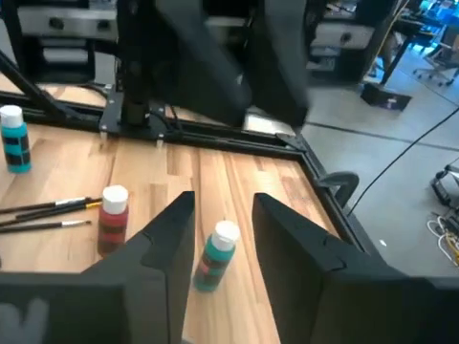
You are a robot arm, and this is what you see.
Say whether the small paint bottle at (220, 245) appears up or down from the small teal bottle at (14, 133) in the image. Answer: down
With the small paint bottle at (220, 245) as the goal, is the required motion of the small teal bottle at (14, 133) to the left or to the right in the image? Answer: right
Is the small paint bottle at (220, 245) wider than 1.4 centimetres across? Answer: yes
